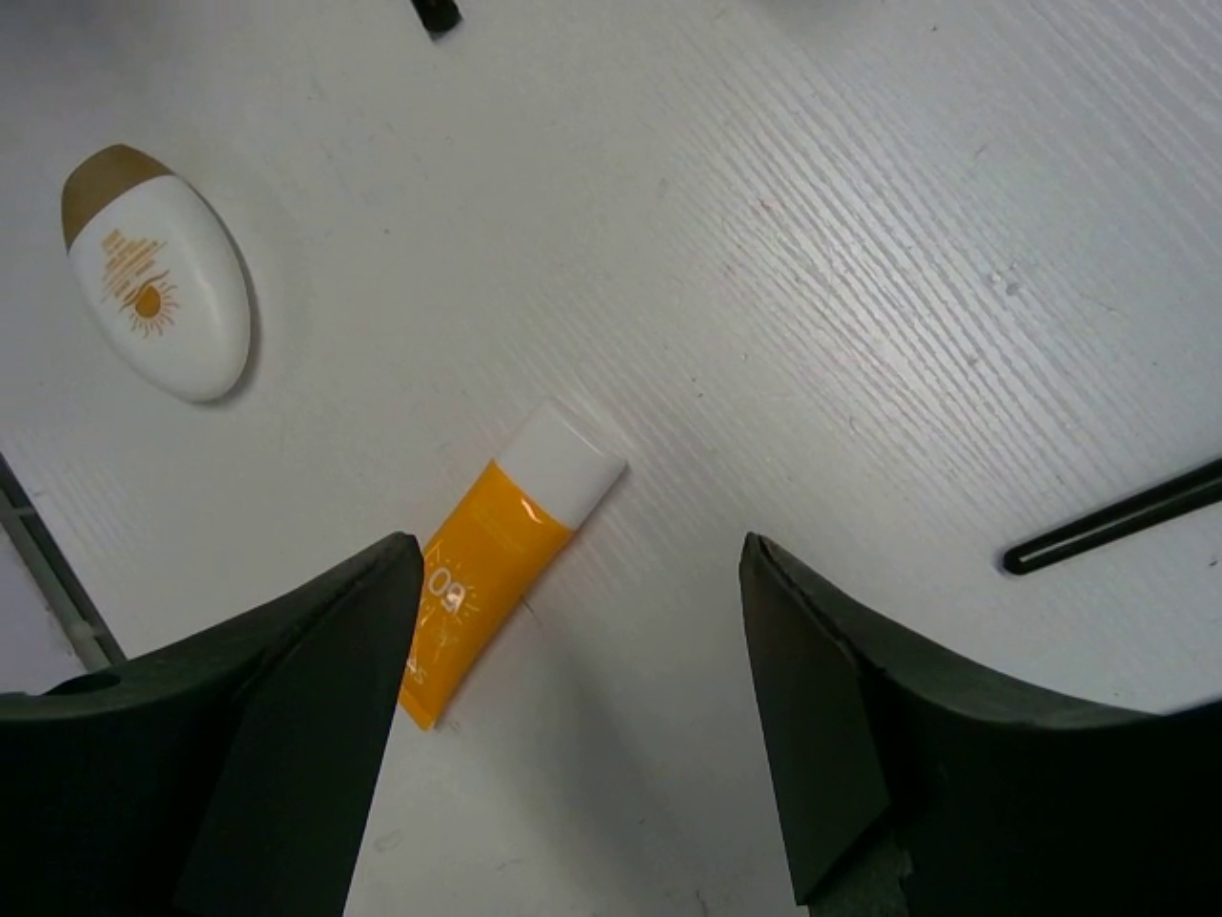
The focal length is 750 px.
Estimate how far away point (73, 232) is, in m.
0.274
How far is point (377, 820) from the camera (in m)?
0.269
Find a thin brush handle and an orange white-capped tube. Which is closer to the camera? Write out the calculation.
Thin brush handle: pixel (1131, 516), depth ≈ 19.6 cm
Orange white-capped tube: pixel (537, 491), depth ≈ 23.1 cm
Depths: 19.6 < 23.1
Answer: thin brush handle
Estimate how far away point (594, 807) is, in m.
0.246
